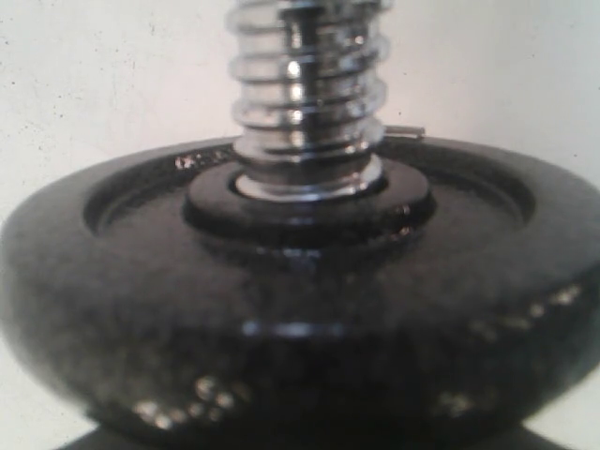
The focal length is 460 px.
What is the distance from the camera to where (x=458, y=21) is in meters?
0.164

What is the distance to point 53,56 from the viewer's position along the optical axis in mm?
168

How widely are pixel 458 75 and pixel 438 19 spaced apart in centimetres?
2.1

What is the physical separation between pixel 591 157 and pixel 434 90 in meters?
0.060

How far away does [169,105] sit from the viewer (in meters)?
0.167

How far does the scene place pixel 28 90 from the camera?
0.170m

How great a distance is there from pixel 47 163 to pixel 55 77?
0.105 ft

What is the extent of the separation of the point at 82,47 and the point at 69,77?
1.2cm

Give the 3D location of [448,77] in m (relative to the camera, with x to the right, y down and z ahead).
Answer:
(0.054, -0.045, 0.166)

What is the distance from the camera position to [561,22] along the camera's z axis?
0.162 meters

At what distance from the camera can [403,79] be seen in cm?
16.7

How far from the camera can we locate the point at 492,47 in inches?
6.47

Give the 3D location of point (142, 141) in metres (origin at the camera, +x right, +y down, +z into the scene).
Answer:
(-0.057, -0.023, 0.170)

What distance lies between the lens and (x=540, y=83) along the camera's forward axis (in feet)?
0.540

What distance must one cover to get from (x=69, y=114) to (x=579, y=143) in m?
0.184

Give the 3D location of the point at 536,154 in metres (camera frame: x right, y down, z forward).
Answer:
(0.085, -0.018, 0.167)

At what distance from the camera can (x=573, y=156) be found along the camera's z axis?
166 millimetres

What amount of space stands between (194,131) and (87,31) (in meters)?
0.051
